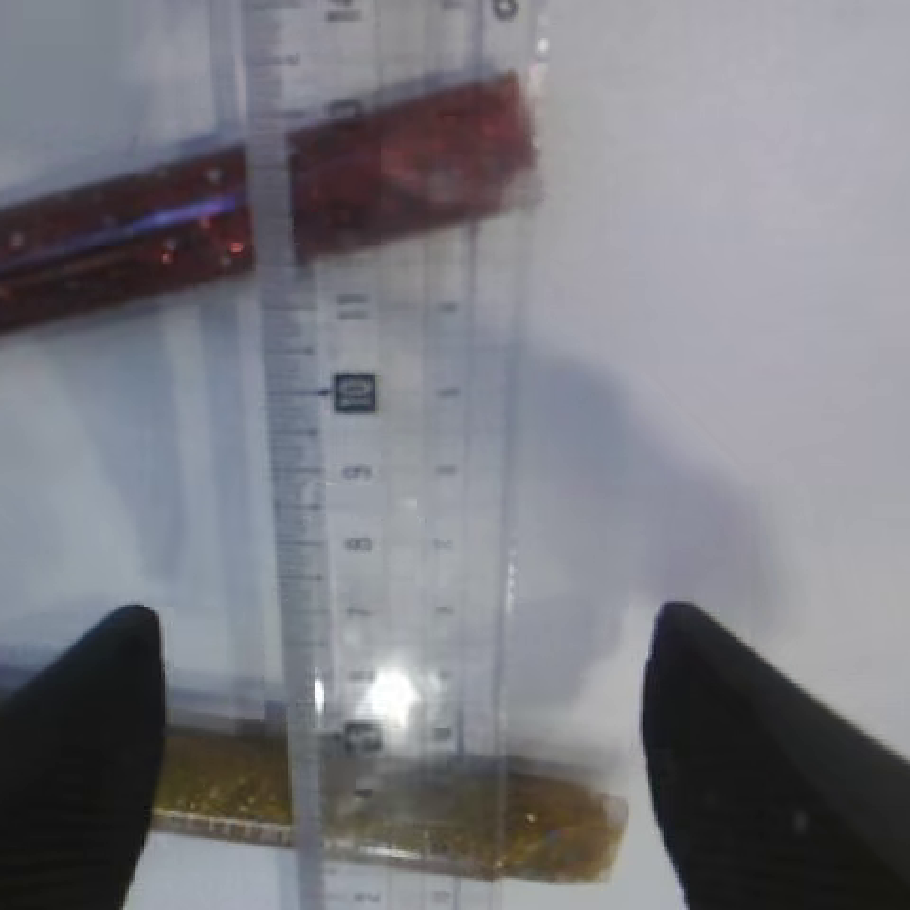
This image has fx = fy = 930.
Q1. If y grows downward from the top of the photo, does the gold glitter glue at 554,827 have a smaller y than the red glitter glue at 162,217?
A1. no

Q2. Wiping the photo from its left edge toward its right edge, which gets reached sooner, the gold glitter glue at 554,827 or the red glitter glue at 162,217?
A2. the red glitter glue

Q3. A vertical line sweeps across the photo from right to left. Which does it reach last, the gold glitter glue at 554,827 or the red glitter glue at 162,217?
A3. the red glitter glue

Q4. Treated as a south-up map, would the gold glitter glue at 554,827 lie to the south of the red glitter glue at 162,217?
A4. no

